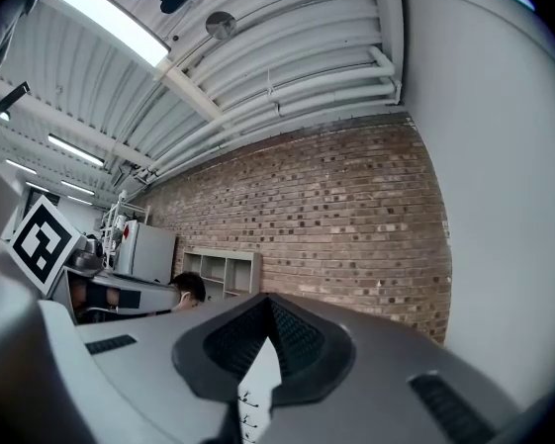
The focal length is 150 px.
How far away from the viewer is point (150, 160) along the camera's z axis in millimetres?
2091

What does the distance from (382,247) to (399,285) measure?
0.264 meters

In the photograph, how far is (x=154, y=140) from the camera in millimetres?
1719

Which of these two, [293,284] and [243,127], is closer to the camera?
[293,284]

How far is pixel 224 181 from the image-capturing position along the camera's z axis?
1564 millimetres

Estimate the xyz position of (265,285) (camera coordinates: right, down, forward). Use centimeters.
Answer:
(-8.8, 49.1, 110.5)

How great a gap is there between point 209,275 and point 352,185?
142.2cm

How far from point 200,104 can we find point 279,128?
86.0 centimetres

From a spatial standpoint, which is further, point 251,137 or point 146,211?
point 146,211

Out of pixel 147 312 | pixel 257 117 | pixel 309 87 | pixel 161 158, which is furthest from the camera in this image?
pixel 161 158

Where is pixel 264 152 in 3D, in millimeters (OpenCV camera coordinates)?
(-125, -704, 1433)

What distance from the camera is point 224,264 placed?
125.9 cm

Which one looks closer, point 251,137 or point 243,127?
point 243,127

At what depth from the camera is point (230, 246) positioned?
1.320 metres

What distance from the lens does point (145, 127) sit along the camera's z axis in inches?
57.49

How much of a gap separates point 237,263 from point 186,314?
122.2 cm

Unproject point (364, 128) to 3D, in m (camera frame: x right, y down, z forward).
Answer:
(0.766, -0.809, 1.085)

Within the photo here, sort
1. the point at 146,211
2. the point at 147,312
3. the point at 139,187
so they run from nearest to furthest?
the point at 147,312 → the point at 146,211 → the point at 139,187

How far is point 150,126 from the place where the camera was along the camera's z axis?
146.4cm

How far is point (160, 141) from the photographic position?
1763 millimetres

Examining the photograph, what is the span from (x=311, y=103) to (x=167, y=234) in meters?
1.980

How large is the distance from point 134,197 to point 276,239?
4014mm

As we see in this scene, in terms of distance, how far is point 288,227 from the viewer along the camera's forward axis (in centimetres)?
114.8
